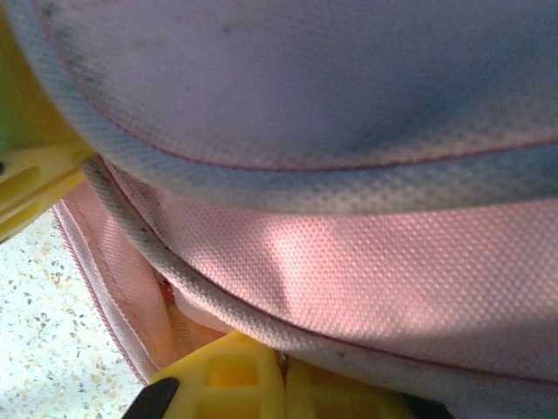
What distance separates the surface at (215,236) from the surface at (128,159)?
(A) 10 millimetres
(B) 46 millimetres
(C) 21 millimetres
C
How far from the surface at (338,276) is the surface at (545,377)?
(A) 38 millimetres
(B) 21 millimetres
A
is the surface at (545,377) closer than 31 millimetres to the camera
(A) No
(B) Yes
A
In three-dimensional space, how far apart are the surface at (191,366) and the surface at (395,82)?
(A) 65 millimetres
(B) 37 millimetres
(C) 115 millimetres
(D) 21 millimetres
A
I'm trying to tell which is farther from the camera, the surface at (43,322) or the surface at (338,276).
(A) the surface at (338,276)
(B) the surface at (43,322)
B
How much distance separates the camera from the surface at (128,159)?
(A) 33 millimetres
(B) 62 millimetres
B
I'd like the distance from the camera to the surface at (191,366).
(A) 109 millimetres
(B) 176 millimetres
(C) 67 millimetres
C
